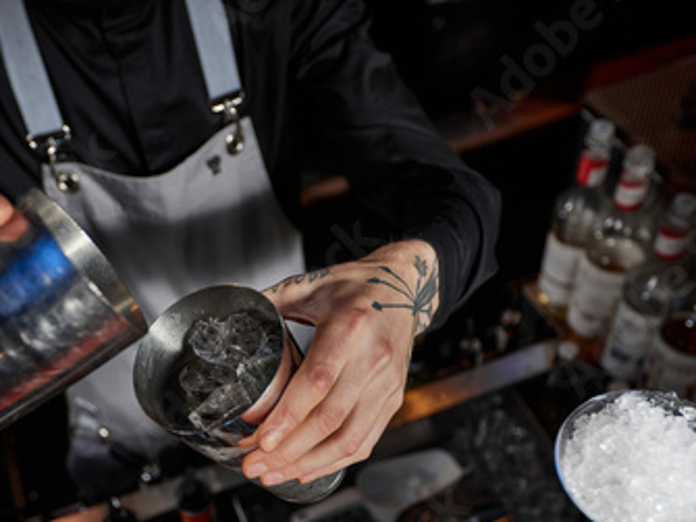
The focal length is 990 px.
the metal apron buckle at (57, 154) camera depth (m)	0.76
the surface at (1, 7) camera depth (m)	0.69
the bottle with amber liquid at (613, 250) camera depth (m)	0.91
